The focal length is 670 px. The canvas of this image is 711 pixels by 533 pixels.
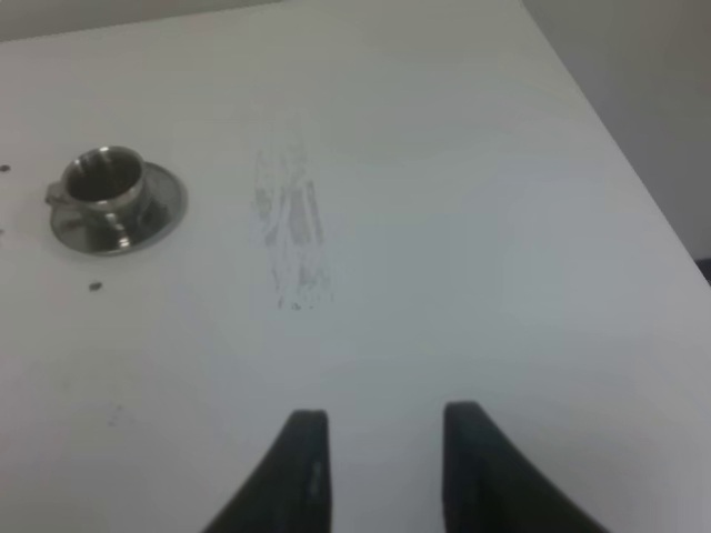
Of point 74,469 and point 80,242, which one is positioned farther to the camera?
point 80,242

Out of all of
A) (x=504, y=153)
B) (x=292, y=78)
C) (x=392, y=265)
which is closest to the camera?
(x=392, y=265)

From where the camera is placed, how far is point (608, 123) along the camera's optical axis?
83.7cm

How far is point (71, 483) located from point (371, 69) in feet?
1.36

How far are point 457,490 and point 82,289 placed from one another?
395mm

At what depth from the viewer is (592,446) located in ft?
1.20

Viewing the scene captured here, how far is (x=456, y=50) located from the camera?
2.013 ft

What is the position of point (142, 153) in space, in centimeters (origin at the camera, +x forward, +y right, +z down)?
(53.5, -16.8, -9.3)

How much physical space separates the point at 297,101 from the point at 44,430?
12.91 inches

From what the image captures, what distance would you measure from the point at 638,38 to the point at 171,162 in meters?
0.53

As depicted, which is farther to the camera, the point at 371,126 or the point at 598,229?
the point at 371,126

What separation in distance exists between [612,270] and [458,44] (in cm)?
28.1

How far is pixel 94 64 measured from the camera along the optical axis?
61.8 cm

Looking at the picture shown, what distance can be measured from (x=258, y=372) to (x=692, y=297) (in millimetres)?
276

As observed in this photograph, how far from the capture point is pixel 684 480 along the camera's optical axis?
0.35m

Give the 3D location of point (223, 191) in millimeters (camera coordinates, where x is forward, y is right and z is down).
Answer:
(504, -98, -60)

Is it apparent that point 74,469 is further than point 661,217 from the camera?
No

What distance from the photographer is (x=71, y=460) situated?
36.9 cm

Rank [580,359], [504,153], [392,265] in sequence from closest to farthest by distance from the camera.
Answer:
1. [580,359]
2. [392,265]
3. [504,153]

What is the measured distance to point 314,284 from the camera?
443 mm

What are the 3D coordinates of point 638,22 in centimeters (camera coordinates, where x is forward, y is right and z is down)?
(73.0, 30.7, -26.8)

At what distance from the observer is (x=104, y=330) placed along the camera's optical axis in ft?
1.39

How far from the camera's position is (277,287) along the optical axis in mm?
443
